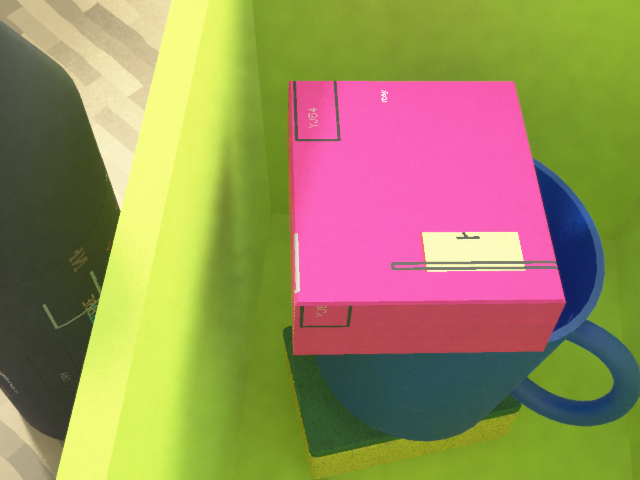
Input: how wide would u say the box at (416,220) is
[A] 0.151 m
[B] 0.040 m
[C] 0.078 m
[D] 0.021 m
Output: C
